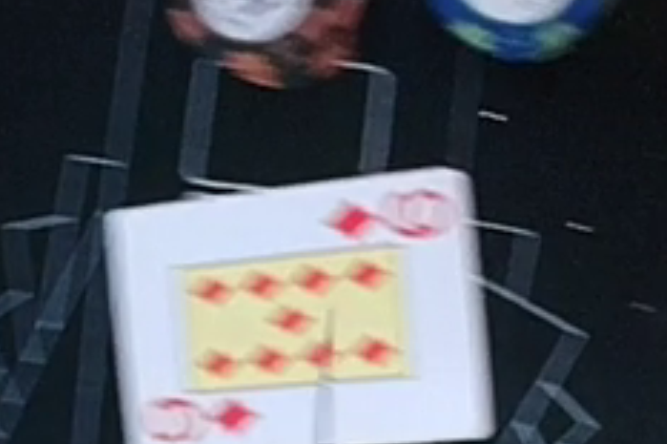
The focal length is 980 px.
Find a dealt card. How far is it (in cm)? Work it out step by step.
Location: (256, 299)
Edge pixels: (116, 337), (481, 301)
Span in the image = √((481 − 116)² + (337 − 301)²) = 367 px
Actual span ≈ 9.2 cm
Depth = focal length × actual span ÷ span in the image = 980 × 9.2 ÷ 367 = 24.6 cm
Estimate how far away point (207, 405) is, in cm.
24.1
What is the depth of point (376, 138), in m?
0.23
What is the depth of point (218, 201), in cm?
24.0
